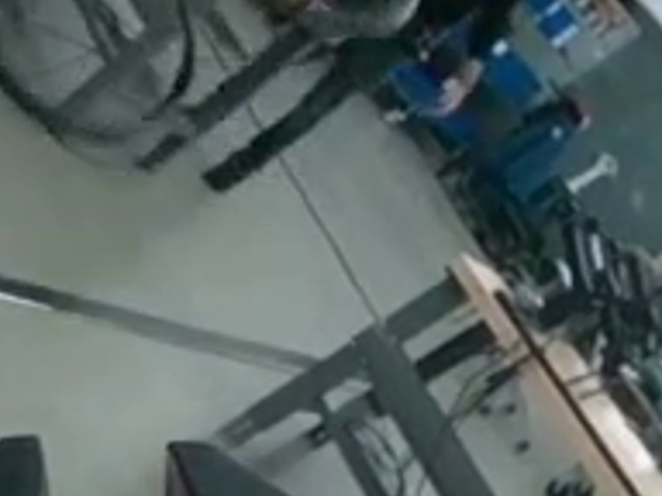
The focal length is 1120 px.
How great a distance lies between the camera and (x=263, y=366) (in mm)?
3823

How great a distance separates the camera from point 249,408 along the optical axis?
11.063 feet

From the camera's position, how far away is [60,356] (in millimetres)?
2733

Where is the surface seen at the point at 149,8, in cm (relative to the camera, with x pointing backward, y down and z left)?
(-348.6, -74.1, 55.8)

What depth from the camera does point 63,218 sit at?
318.5 centimetres

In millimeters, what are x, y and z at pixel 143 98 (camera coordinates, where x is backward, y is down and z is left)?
(-3608, -483, 601)

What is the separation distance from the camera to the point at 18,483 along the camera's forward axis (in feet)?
0.290

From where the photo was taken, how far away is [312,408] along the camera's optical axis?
3381 mm

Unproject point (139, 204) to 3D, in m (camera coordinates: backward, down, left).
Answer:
(-3.738, -0.146, 0.635)

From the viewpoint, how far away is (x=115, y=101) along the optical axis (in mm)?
3583

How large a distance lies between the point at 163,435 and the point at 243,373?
0.732 metres

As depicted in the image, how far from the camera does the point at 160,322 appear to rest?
10.926 ft

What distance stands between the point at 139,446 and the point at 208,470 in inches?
109.70

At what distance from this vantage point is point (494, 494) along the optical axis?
2.894m

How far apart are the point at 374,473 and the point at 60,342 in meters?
1.014
